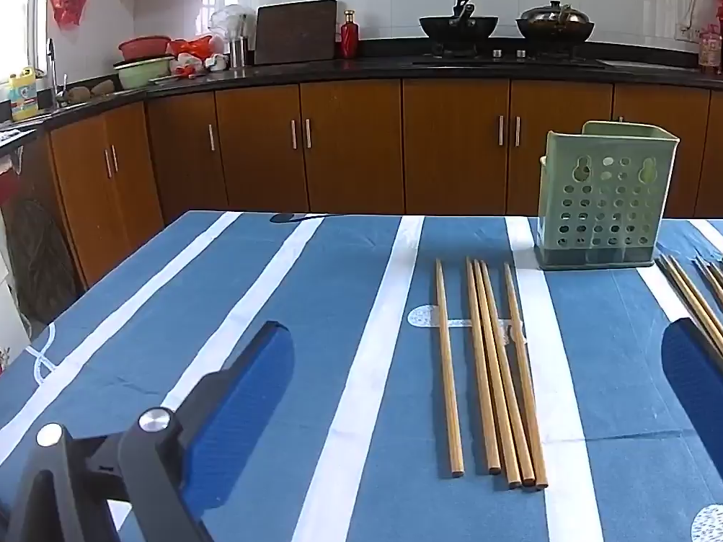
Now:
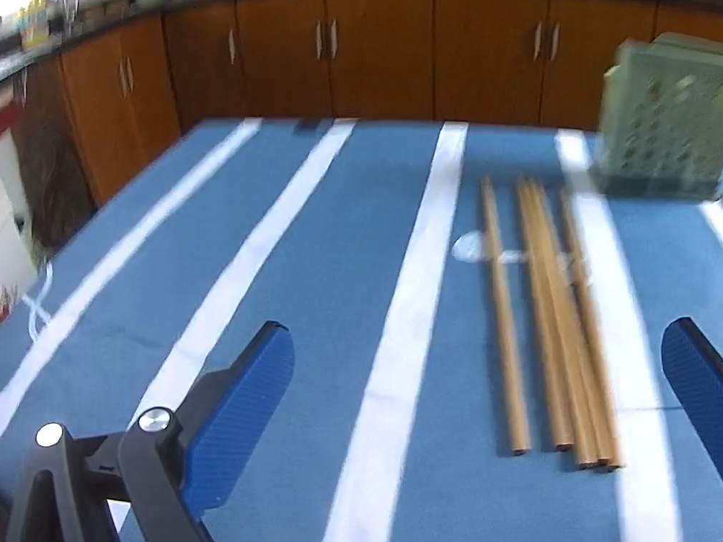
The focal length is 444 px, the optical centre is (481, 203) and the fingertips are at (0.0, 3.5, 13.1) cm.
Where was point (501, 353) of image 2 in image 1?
[445, 400]
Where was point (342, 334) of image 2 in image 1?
[311, 385]
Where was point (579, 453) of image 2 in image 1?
[510, 476]
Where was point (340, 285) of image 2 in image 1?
[311, 348]
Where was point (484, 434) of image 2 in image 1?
[428, 462]
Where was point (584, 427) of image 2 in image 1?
[516, 456]
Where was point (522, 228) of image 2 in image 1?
[467, 300]
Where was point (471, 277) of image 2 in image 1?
[422, 341]
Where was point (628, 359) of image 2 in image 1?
[556, 402]
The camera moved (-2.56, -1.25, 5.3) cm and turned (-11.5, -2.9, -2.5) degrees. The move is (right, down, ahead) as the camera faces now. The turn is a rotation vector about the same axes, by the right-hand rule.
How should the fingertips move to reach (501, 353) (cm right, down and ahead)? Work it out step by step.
In image 1: (445, 400)
Lens distortion: too large to triangulate
Depth ~ 24.2 cm
Right of the camera ~ 1.2 cm
Down from the camera ~ 8.6 cm
From the fingertips = (right, down, depth) - fingertips = (1.2, 8.6, 24.2) - (0.0, 3.5, 13.1) = (1.2, 5.1, 11.1) cm
Between the fingers? no
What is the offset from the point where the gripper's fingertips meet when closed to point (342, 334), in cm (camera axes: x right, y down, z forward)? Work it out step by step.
In image 1: (311, 385)
Lens distortion: too large to triangulate
Depth ~ 24.7 cm
Right of the camera ~ -8.3 cm
Down from the camera ~ 7.8 cm
From the fingertips = (right, down, depth) - fingertips = (-8.3, 7.8, 24.7) - (0.0, 3.5, 13.1) = (-8.3, 4.3, 11.6) cm
Between the fingers? no
